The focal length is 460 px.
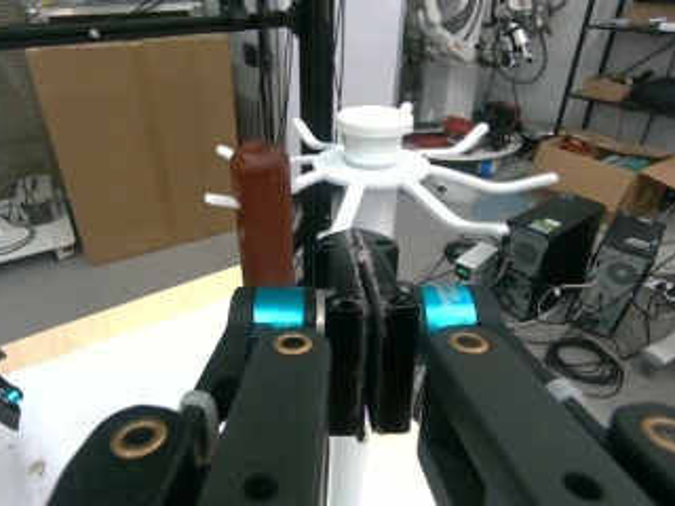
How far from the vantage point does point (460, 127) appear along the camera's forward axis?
284.4cm

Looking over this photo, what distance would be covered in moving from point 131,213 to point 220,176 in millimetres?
423

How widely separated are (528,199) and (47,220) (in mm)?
2468

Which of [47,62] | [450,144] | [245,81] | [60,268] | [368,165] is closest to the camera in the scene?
[368,165]

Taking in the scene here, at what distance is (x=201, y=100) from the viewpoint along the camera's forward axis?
1.860 m

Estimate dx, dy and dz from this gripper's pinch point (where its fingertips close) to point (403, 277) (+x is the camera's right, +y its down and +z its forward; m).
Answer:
(0.278, 0.097, 1.864)

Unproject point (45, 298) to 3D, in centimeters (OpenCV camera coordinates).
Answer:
(-114.5, 17.8, 171.1)

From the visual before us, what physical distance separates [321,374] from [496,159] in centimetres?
305.7

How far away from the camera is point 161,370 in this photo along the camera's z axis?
62.0 cm

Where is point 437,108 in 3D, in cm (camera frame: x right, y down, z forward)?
(64.0, -93.2, 300.2)

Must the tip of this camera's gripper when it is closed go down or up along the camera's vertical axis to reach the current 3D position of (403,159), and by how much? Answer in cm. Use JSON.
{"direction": "up", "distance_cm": 3.8}

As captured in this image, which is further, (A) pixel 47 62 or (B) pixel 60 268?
(B) pixel 60 268

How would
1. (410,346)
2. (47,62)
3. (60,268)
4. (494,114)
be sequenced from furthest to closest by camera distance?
(494,114) → (60,268) → (47,62) → (410,346)

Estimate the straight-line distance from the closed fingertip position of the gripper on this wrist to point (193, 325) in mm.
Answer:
635

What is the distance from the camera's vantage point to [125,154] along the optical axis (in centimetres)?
179.0

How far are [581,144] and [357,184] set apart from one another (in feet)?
9.182

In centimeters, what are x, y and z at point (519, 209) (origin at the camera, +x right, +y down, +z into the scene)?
(96.0, -22.9, 249.8)

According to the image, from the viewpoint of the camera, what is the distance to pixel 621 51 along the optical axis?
280.8 centimetres

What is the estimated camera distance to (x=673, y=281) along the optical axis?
184.5 cm

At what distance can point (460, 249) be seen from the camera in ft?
6.939

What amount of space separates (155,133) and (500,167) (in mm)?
2112

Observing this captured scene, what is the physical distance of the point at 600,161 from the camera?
226.8 centimetres

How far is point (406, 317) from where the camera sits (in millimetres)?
77

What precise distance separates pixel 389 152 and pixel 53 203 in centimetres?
238.6

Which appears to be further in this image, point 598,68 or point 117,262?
point 598,68

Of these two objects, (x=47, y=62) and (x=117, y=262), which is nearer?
(x=47, y=62)

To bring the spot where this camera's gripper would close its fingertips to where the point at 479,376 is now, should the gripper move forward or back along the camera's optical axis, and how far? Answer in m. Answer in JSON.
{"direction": "back", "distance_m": 0.051}
